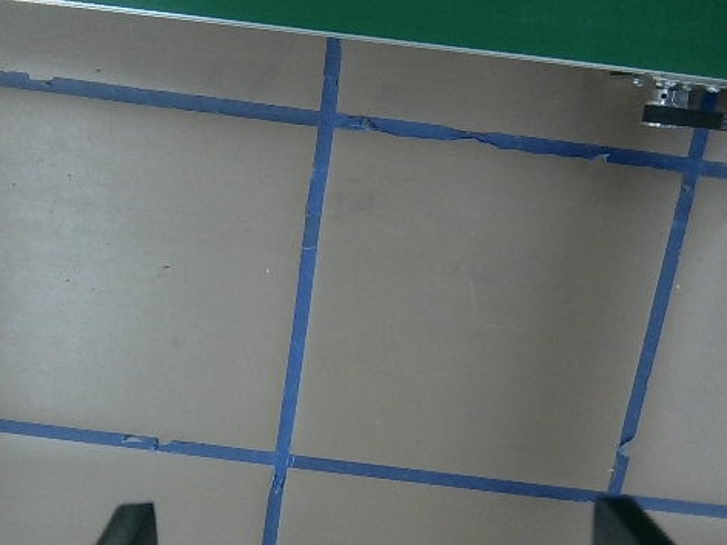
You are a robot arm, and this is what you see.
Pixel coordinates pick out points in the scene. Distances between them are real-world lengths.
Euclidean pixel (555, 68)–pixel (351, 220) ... 16 cm
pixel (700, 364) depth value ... 50 cm
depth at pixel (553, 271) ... 48 cm
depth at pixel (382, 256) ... 47 cm
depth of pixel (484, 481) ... 51 cm
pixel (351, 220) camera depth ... 46 cm
